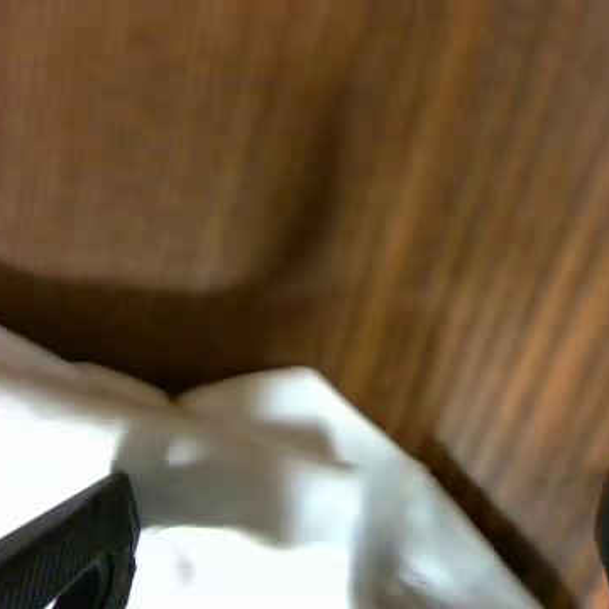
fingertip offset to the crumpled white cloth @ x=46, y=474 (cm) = left by 6.2, then up by 0.0, then forward by 0.6
